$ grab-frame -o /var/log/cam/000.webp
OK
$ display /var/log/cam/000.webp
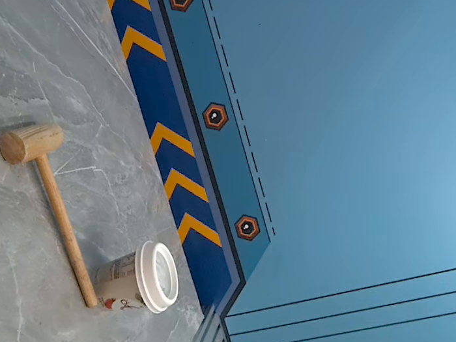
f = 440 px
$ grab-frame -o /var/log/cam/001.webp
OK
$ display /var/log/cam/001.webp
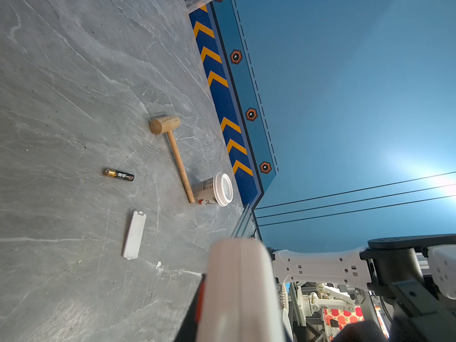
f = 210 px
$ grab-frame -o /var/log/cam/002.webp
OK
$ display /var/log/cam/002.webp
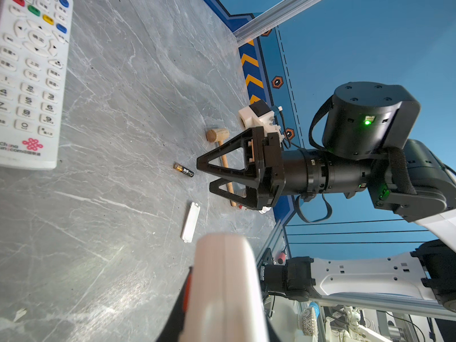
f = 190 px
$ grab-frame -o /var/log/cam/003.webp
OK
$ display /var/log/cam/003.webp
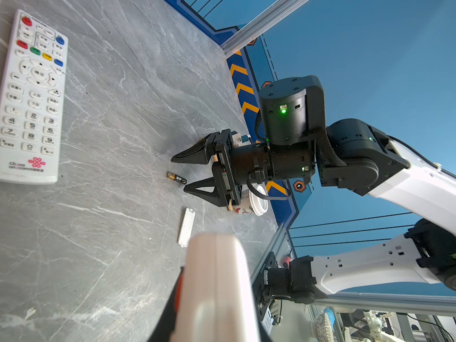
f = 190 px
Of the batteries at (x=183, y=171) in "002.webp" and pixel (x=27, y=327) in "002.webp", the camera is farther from the batteries at (x=183, y=171) in "002.webp".
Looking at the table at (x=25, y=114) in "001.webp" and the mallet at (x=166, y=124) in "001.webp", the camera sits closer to the table.
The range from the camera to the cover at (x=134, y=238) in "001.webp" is 302 mm.
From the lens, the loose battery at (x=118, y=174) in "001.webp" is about 294 mm away.
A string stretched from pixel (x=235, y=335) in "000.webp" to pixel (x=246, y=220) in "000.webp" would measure 222 mm.
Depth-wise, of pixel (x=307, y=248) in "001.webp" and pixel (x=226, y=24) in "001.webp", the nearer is pixel (x=226, y=24) in "001.webp".
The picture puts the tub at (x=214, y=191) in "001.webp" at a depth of 443 mm.
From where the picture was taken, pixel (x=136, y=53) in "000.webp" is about 793 mm away.
